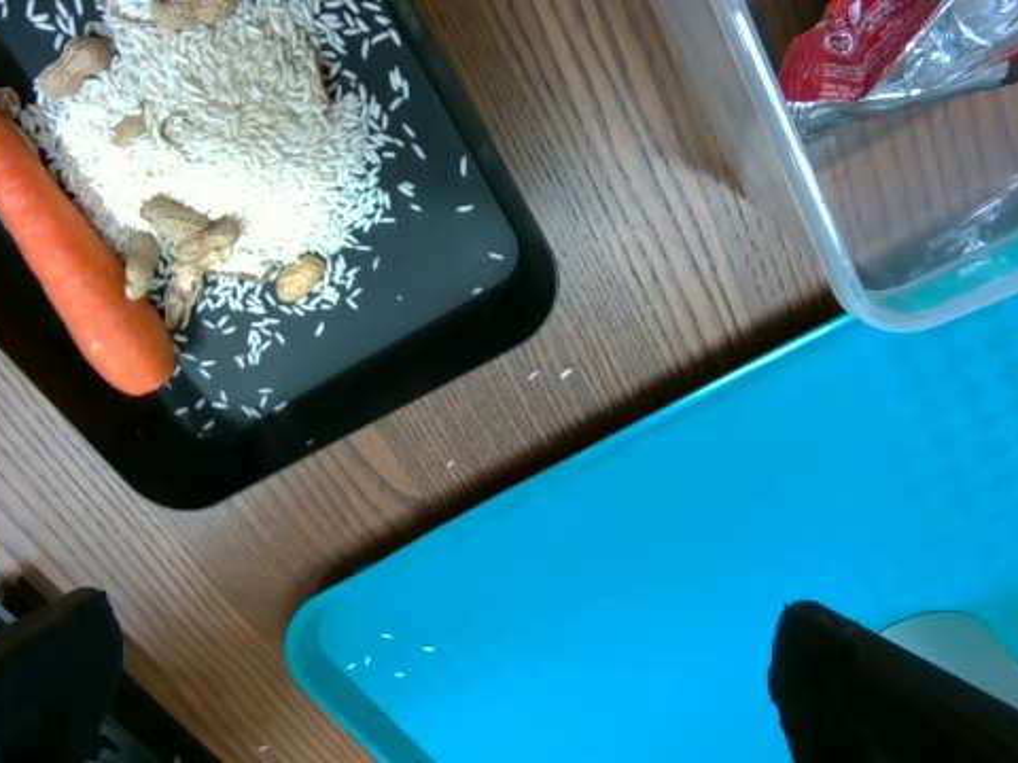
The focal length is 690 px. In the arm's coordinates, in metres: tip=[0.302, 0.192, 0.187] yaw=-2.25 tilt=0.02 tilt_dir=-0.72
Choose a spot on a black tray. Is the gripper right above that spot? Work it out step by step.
Black tray: at (467, 253)
Spot straight below the gripper: (446, 258)
Error right in the picture ≈ 0.008 m
Error up in the picture ≈ 0.003 m
Picture right, in the arm's axes = (cos(yaw), sin(yaw)) = (cos(-2.25), sin(-2.25)) = (-0.628, -0.778)
Picture up, in the arm's axes = (-sin(yaw), cos(yaw)) = (0.778, -0.628)
Move = error right × picture right + error up × picture up = 0.008 × (-0.628, -0.778) + 0.003 × (0.778, -0.628) = (-0.003, -0.008) m
New position = tip + move = (0.302, 0.192) + (-0.003, -0.008) = (0.299, 0.184) m
Distance to move = √((-0.003)² + (-0.008)²) = 0.009 m
Lined up (within 0.02 m)? 0.009 < 0.02, so yes
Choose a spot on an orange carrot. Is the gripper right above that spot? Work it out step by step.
Orange carrot: at (45, 223)
Spot straight below the gripper: (446, 258)
Error right in the picture ≈ -0.143 m
Error up in the picture ≈ 0.017 m
Picture right, in the arm's axes = (cos(yaw), sin(yaw)) = (cos(-2.25), sin(-2.25)) = (-0.628, -0.778)
Picture up, in the arm's axes = (-sin(yaw), cos(yaw)) = (0.778, -0.628)
Move = error right × picture right + error up × picture up = -0.143 × (-0.628, -0.778) + 0.017 × (0.778, -0.628) = (0.103, 0.101) m
New position = tip + move = (0.302, 0.192) + (0.103, 0.101) = (0.405, 0.293) m
Distance to move = √(0.103² + 0.101²) = 0.144 m
Lined up (within 0.02 m)? 0.144 ≥ 0.02, so no
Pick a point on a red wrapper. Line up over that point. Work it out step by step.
Red wrapper: at (859, 43)
Spot straight below the gripper: (446, 258)
Error right in the picture ≈ 0.119 m
Error up in the picture ≈ 0.078 m
Picture right, in the arm's axes = (cos(yaw), sin(yaw)) = (cos(-2.25), sin(-2.25)) = (-0.628, -0.778)
Picture up, in the arm's axes = (-sin(yaw), cos(yaw)) = (0.778, -0.628)
Move = error right × picture right + error up × picture up = 0.119 × (-0.628, -0.778) + 0.078 × (0.778, -0.628) = (-0.014, -0.142) m
New position = tip + move = (0.302, 0.192) + (-0.014, -0.142) = (0.288, 0.050) m
Distance to move = √((-0.014)² + (-0.142)²) = 0.143 m
Lined up already (within 0.02 m)? 0.143 ≥ 0.02, so no
